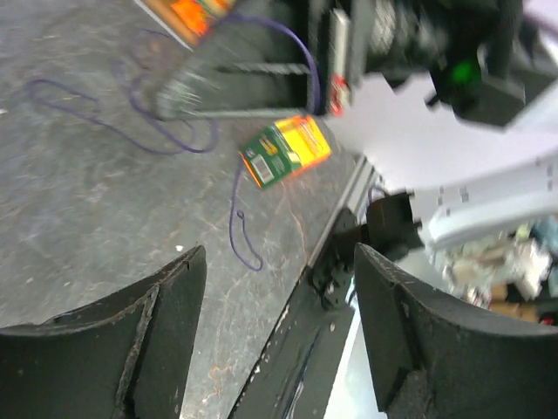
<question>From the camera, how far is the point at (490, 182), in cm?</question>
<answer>around 41.8 cm</answer>
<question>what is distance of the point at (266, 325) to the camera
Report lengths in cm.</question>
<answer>around 41.1 cm</answer>
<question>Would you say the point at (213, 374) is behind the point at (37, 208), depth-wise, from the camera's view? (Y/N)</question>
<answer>Y</answer>
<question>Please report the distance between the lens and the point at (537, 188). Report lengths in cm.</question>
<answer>around 38.5 cm</answer>
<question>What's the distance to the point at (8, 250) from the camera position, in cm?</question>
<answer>around 26.7 cm</answer>
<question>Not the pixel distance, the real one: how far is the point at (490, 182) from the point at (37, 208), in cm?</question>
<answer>around 48.5 cm</answer>
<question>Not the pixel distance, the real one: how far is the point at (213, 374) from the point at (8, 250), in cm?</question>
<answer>around 21.1 cm</answer>
